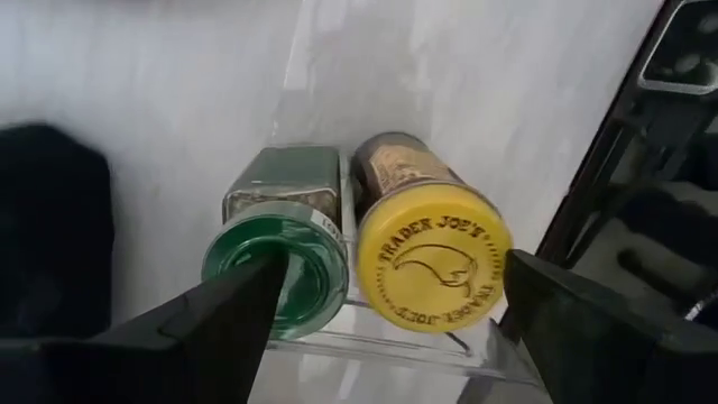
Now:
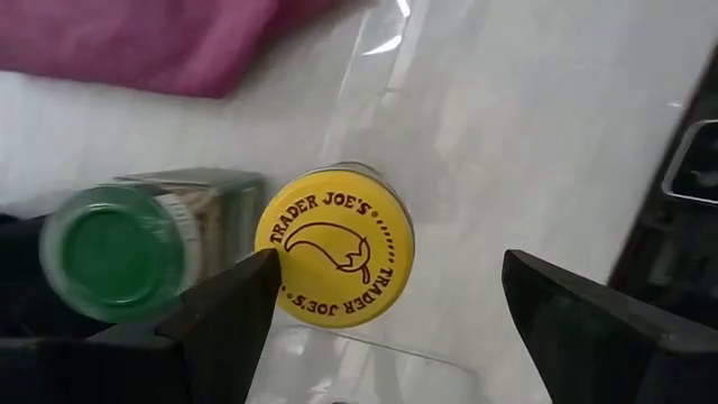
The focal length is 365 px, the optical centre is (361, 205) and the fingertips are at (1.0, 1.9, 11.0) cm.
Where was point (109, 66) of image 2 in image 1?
out of view
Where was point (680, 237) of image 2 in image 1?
[648, 128]
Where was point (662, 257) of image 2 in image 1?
[629, 152]
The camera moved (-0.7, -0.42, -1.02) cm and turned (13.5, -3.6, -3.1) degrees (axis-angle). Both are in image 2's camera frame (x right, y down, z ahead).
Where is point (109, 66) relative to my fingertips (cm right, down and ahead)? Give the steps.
Same point in image 1: out of view, so can't triangulate
Depth by eye ≈ 17.5 cm
Right of the camera ≈ -12.3 cm
Down from the camera ≈ -6.7 cm
Offset = (right, down, depth) − fingertips = (-12.3, -6.7, 17.5) − (1.0, 1.9, 11.0) = (-13.3, -8.6, 6.5) cm
Between the fingers? no
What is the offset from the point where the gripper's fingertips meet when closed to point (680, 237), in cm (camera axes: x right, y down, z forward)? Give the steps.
Same point in image 1: (648, 128)
Lens distortion: small
With the camera's turn undone = (648, 128) rotated by (-13.5, 3.6, 3.1) degrees = (683, 230)
Disparity in y = 230 − 237 = -7 px, too small to triangulate
Depth by eye ≈ 19.2 cm
Right of the camera ≈ 17.0 cm
Down from the camera ≈ 1.7 cm
Offset = (right, down, depth) − fingertips = (17.0, 1.7, 19.2) − (1.0, 1.9, 11.0) = (16.0, -0.2, 8.2) cm
Between the fingers? no
